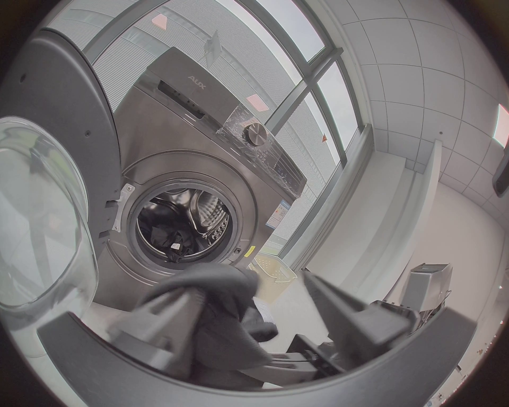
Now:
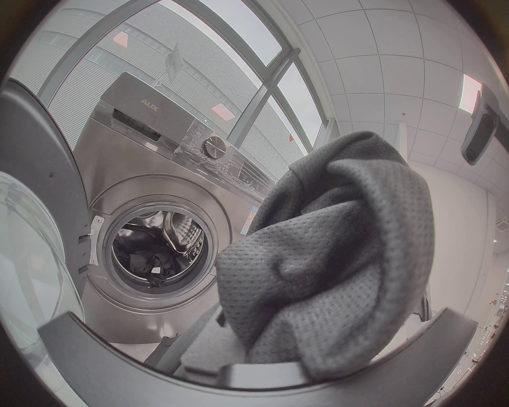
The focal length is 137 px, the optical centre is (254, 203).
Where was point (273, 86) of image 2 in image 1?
[313, 83]
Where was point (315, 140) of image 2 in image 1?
[348, 144]
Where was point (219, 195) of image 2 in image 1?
[252, 183]
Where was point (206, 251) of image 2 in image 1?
[228, 236]
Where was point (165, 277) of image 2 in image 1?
[183, 254]
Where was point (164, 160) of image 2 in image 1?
[204, 139]
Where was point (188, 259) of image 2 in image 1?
[207, 241]
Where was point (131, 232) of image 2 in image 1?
[156, 206]
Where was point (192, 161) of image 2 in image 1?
[232, 144]
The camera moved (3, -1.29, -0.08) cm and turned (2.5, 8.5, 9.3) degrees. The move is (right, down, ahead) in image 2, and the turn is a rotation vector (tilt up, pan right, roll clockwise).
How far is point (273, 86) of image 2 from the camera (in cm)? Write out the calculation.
In image 1: (313, 83)
Lens distortion: too large to triangulate
Depth ≈ 117.5 cm
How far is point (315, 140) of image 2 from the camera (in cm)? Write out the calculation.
In image 1: (348, 144)
Lens distortion: too large to triangulate
Depth ≈ 226.5 cm
